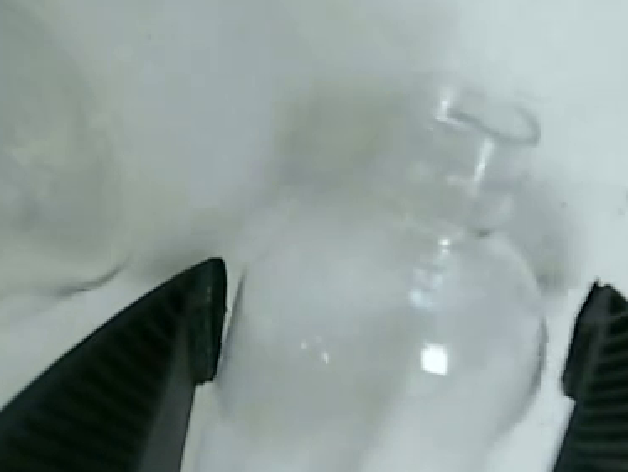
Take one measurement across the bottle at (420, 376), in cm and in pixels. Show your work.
Actual size ≈ 5.3 cm
Edge pixels: (231, 326), (526, 405)
Size in pixels = √((526 − 231)² + (405 − 326)²) = 305 px
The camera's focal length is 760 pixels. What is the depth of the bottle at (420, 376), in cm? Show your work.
Depth = focal length × actual size / size in pixels = 760 × 5.3 / 305 = 13.2 cm
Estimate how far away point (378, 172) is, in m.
0.118
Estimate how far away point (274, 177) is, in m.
0.120
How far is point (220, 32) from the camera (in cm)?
10.9
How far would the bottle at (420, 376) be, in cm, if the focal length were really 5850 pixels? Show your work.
Depth = focal length × actual size / size in pixels = 5850 × 5.3 / 305 = 101.7 cm
